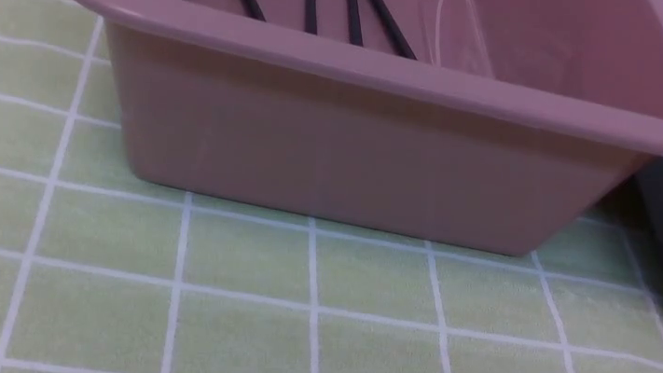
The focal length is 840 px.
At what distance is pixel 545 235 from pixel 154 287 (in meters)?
0.151

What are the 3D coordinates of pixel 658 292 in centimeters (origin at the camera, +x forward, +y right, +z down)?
(35.4, 13.6, 4.4)

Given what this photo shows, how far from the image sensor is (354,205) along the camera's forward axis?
12.39 inches

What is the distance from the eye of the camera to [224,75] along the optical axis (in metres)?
0.258

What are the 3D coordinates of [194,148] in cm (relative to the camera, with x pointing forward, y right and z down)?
(29.1, -4.7, -1.3)

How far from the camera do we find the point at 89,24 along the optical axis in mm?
376

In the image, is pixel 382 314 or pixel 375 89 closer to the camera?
pixel 375 89

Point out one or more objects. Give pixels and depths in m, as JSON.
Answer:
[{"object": "box", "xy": [404, 144], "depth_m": 0.282}]

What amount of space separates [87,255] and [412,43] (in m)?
0.229

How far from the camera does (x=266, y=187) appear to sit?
0.307 m

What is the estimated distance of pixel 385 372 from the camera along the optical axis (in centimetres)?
27.9

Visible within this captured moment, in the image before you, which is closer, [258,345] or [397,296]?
[258,345]

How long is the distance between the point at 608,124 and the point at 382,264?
0.098 meters

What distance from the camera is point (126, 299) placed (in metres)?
0.269

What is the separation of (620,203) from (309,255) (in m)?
0.166

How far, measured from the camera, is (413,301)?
1.007 feet

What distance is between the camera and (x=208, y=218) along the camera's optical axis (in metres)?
0.307

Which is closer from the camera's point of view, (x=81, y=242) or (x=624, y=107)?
(x=81, y=242)
